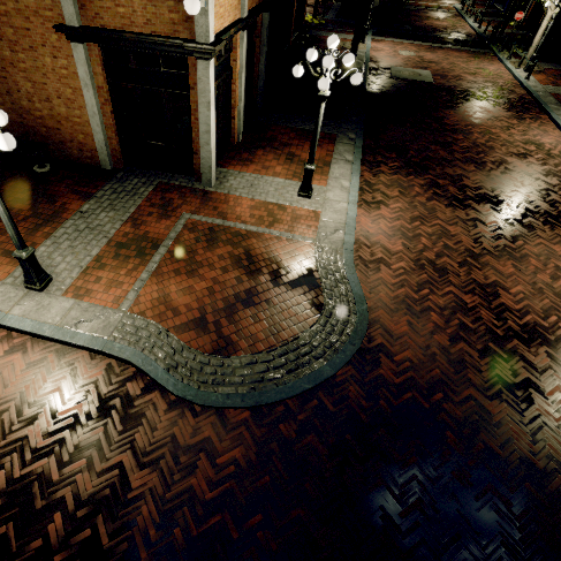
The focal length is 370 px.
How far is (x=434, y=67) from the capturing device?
69.3 feet

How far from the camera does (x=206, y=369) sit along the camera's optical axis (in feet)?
20.0

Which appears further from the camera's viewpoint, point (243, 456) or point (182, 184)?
point (182, 184)

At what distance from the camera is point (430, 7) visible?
36.5m

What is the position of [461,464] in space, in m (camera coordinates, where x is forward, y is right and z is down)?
(5.60, 2.58, 2.66)

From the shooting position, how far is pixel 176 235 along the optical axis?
8.32 m

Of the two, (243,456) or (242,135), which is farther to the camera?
(242,135)

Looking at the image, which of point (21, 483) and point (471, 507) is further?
point (471, 507)

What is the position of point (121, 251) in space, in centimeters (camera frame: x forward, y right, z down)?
(772, -348, -63)

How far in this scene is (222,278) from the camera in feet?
24.6

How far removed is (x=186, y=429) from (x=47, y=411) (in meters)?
2.11

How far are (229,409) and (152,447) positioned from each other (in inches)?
48.6

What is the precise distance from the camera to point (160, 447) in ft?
16.9

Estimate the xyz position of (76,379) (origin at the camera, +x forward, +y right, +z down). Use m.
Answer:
(5.69, -3.31, 1.60)

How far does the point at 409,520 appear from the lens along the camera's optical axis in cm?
500

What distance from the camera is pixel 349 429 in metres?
5.75

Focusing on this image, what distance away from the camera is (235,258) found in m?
7.97

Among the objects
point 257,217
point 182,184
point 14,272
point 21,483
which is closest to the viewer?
point 21,483

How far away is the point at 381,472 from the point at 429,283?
4.34m

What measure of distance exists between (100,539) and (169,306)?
3637 mm

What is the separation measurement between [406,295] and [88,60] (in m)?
8.93

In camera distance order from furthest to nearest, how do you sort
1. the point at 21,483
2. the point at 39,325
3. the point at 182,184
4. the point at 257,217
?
the point at 182,184 → the point at 257,217 → the point at 39,325 → the point at 21,483

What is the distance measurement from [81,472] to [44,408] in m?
1.22
